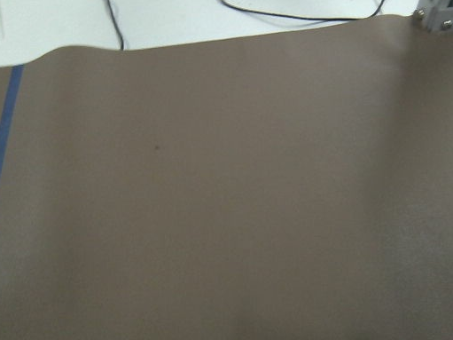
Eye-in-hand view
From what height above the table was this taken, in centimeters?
24.6 cm.

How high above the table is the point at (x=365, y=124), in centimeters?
0.0 cm.

